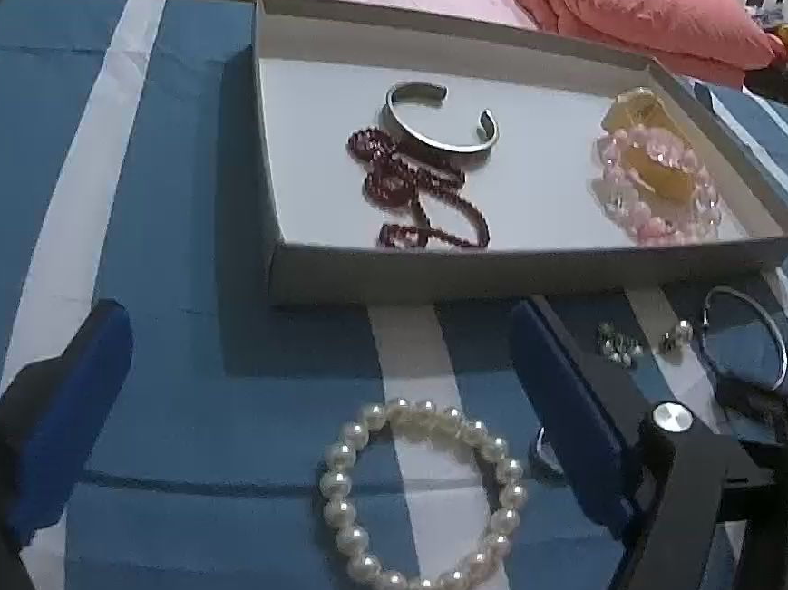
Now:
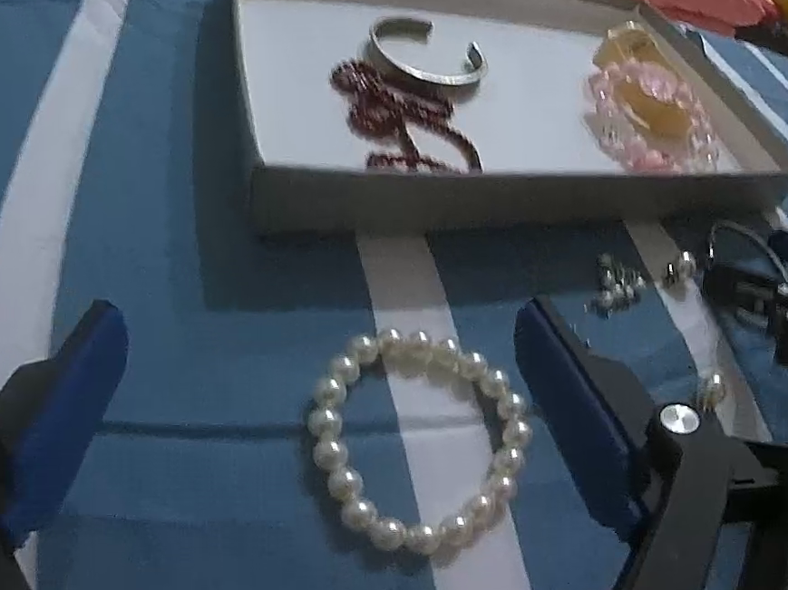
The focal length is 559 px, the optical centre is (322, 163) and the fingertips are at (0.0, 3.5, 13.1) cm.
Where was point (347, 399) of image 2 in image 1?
[357, 463]
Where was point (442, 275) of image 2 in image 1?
[448, 345]
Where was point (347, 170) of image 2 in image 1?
[362, 249]
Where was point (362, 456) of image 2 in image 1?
[369, 515]
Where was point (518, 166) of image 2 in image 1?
[525, 243]
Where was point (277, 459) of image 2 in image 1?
[290, 517]
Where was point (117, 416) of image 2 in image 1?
[138, 472]
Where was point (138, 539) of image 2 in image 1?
[153, 582]
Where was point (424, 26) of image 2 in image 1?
[439, 91]
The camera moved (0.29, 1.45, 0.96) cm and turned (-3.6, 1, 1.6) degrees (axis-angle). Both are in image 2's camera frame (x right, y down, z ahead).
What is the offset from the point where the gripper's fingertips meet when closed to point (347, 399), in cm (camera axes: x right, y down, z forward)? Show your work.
Match in image 1: (357, 463)
Lens distortion: too large to triangulate
Depth ≈ 15.4 cm
Right of the camera ≈ 0.7 cm
Down from the camera ≈ 7.0 cm
From the fingertips = (right, down, depth) - fingertips = (0.7, 7.0, 15.4) - (0.0, 3.5, 13.1) = (0.7, 3.5, 2.3) cm
Between the fingers? no
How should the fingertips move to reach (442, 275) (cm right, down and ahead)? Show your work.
Match in image 1: (448, 345)
Lens distortion: too large to triangulate
Depth ≈ 19.5 cm
Right of the camera ≈ 4.3 cm
Down from the camera ≈ 4.1 cm
From the fingertips = (right, down, depth) - fingertips = (4.3, 4.1, 19.5) - (0.0, 3.5, 13.1) = (4.3, 0.6, 6.4) cm
Between the fingers? no
